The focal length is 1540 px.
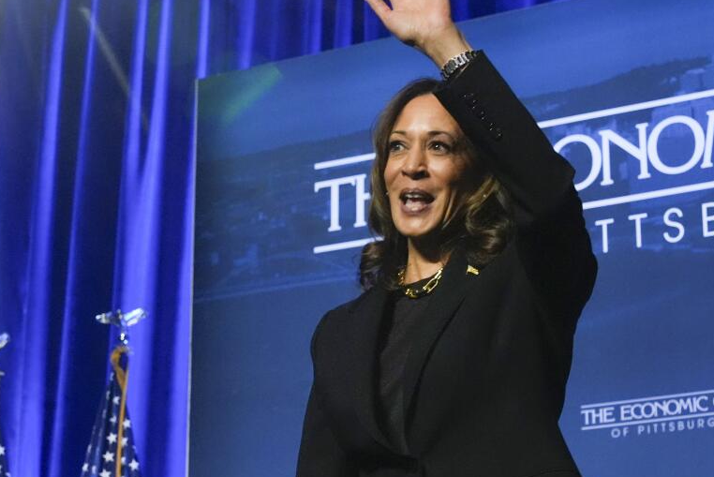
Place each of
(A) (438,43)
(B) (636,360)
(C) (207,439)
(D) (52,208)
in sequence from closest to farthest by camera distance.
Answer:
(A) (438,43) → (B) (636,360) → (C) (207,439) → (D) (52,208)

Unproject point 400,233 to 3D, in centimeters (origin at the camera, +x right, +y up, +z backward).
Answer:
(5, 1, -188)

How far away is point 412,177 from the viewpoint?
1829 millimetres

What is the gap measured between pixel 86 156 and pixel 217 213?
1.21m

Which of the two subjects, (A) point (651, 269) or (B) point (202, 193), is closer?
(A) point (651, 269)

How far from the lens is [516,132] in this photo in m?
1.50

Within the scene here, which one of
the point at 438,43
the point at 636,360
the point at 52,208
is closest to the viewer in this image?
the point at 438,43

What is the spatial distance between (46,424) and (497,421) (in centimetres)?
404

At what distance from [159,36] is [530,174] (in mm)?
4100

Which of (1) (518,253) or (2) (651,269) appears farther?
(2) (651,269)

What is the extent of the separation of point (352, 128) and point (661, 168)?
0.94 m

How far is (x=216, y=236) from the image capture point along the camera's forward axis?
443 centimetres

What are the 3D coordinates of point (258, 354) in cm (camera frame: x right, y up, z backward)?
(-28, -32, -429)

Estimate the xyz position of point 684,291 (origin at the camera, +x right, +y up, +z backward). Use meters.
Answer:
(0.78, -0.13, -3.64)

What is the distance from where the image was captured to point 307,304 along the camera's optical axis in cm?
422

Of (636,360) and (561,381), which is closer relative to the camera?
(561,381)

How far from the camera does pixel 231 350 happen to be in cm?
434

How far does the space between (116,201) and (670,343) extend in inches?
95.5

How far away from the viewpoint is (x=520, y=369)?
1572 mm

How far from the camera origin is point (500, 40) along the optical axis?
161 inches

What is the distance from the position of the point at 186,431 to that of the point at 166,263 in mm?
659

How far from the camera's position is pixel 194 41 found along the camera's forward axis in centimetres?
537

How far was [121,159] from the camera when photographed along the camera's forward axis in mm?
5468
